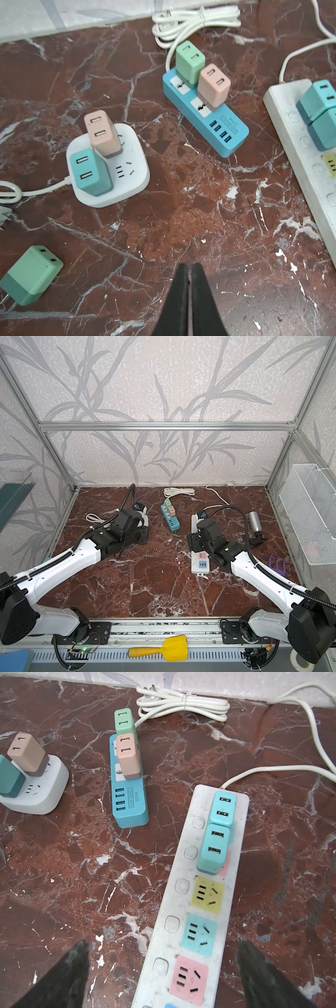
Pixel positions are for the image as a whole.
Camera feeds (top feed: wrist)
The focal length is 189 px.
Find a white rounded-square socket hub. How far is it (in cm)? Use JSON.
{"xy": [136, 181], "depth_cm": 25.3}
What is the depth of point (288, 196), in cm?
28.9
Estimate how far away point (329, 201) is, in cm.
25.8
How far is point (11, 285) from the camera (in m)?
0.212
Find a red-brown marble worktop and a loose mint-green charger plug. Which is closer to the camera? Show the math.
Red-brown marble worktop: pixel (213, 221), depth ≈ 27.2 cm
Loose mint-green charger plug: pixel (30, 274), depth ≈ 21.7 cm
Depths: 21.7 < 27.2
Answer: loose mint-green charger plug
